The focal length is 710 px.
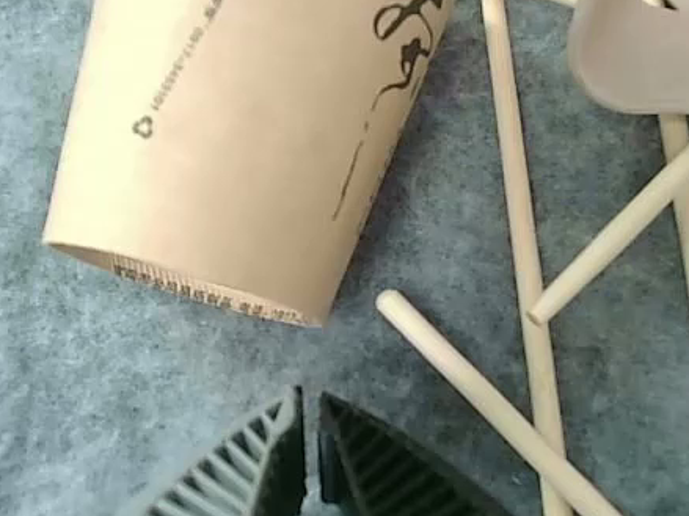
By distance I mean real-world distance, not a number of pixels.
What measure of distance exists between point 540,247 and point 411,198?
31mm

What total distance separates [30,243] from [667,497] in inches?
5.93

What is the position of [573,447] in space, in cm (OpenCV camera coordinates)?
(4.7, 3.9, 14.1)

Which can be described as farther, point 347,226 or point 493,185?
point 493,185

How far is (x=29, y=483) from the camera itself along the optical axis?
152 millimetres

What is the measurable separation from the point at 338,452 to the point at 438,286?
2.16 inches

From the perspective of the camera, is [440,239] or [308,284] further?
[440,239]

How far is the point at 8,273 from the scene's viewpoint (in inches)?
6.65

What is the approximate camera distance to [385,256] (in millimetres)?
159

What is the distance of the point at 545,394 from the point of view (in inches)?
5.59

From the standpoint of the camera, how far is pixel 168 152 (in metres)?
0.12

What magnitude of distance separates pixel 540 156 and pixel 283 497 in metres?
0.10

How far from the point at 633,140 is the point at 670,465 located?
7.3 centimetres

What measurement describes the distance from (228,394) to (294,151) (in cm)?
6.0

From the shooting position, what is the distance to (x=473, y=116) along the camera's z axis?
6.62 inches

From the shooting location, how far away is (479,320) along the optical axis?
0.498ft

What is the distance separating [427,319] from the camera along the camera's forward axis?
15.3cm

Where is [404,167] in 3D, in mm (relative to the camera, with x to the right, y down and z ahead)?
(14, -21, 166)

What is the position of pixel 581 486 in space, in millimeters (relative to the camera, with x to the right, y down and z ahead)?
(46, 45, 134)

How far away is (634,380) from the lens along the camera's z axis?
0.14 metres

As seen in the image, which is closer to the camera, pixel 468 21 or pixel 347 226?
pixel 347 226
